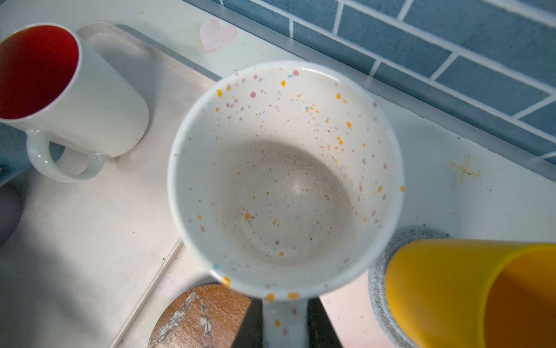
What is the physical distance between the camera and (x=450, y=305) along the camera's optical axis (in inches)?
4.03

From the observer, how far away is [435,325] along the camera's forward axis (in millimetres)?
109

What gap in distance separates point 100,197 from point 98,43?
196 millimetres

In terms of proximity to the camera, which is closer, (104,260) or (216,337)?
(216,337)

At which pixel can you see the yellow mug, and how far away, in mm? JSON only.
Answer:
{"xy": [469, 289], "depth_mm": 95}

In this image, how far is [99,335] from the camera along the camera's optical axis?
0.179 m

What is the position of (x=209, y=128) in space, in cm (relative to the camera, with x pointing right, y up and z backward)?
(-3.2, 2.1, -8.5)

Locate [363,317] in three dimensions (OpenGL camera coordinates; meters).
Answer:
(0.073, -0.116, -0.179)

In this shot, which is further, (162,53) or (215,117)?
(162,53)

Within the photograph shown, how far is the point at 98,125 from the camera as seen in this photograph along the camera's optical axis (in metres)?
0.175

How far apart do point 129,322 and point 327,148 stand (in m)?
0.227

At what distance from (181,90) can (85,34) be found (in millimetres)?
159

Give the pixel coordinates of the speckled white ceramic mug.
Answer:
[282,180]

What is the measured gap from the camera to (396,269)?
164mm

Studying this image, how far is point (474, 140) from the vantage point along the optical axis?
0.228 m

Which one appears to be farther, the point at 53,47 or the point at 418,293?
the point at 53,47

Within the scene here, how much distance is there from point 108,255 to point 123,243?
1.7 centimetres

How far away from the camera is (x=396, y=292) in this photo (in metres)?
0.156

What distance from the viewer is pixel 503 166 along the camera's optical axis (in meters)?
0.212
